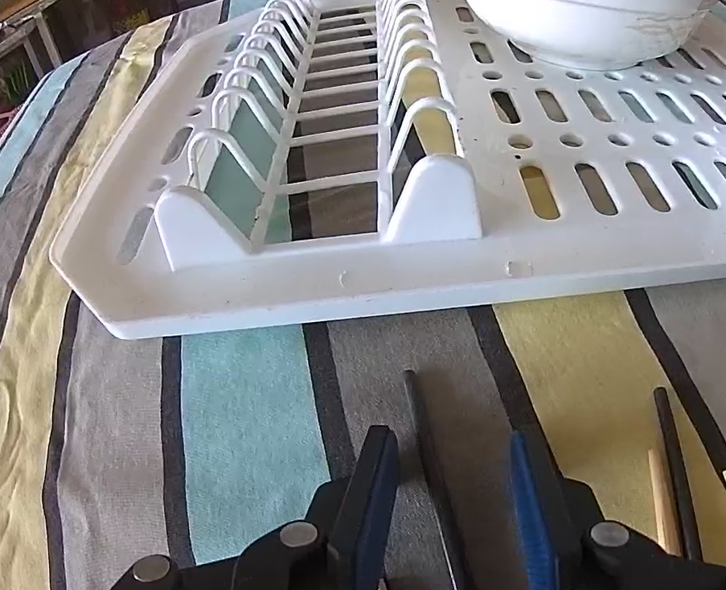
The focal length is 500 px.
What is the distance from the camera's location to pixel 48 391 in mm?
161

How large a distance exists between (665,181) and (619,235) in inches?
1.79

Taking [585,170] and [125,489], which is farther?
[585,170]

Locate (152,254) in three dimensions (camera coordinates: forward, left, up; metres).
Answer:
(0.175, 0.080, 0.015)

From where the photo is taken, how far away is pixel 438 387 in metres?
0.138

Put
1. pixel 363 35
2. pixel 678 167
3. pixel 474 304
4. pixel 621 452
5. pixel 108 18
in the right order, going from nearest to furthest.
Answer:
pixel 621 452 < pixel 474 304 < pixel 678 167 < pixel 363 35 < pixel 108 18

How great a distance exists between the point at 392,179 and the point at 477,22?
0.578 feet

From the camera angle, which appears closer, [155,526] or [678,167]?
[155,526]

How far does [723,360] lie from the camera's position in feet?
0.409

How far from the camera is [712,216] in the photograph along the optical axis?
150 mm

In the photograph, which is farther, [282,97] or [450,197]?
[282,97]

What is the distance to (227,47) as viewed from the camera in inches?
11.89

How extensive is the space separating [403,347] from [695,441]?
0.092 meters

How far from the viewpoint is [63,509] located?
131 millimetres

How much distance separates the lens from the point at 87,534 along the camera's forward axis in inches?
4.93

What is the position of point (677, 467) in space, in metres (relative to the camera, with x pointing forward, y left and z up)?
(0.108, -0.083, -0.047)

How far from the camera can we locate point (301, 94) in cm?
24.0

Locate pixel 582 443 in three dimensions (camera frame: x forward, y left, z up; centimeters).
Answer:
(12.0, -5.8, -4.1)

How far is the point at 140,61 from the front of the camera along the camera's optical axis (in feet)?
1.129

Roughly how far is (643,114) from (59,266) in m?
0.268

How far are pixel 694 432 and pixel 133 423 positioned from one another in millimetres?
173

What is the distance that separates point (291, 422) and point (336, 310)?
35mm

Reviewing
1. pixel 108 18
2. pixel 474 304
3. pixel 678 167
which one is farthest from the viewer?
pixel 108 18
